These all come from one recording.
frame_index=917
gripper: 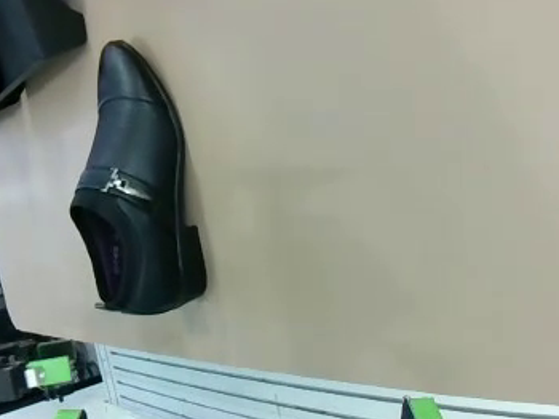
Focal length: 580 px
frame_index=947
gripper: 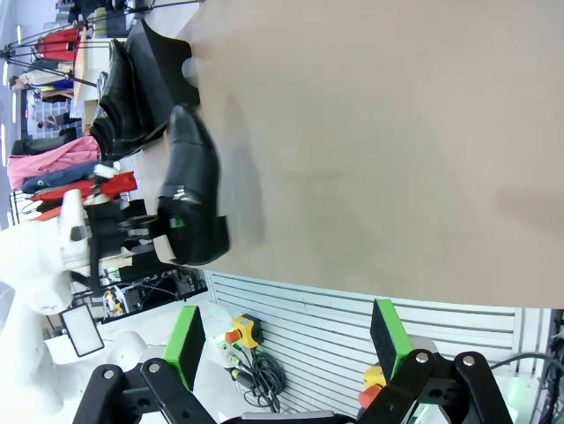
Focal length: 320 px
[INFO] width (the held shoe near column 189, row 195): 0.095 m
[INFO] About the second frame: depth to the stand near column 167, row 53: 0.592 m
